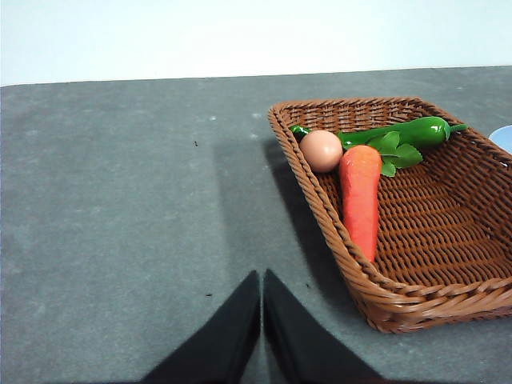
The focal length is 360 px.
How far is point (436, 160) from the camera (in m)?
0.386
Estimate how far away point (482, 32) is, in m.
0.772
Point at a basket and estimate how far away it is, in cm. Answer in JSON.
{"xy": [442, 268], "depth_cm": 27.4}
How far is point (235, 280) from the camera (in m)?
0.276
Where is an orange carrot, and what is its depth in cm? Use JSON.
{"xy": [360, 163], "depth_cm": 33.0}
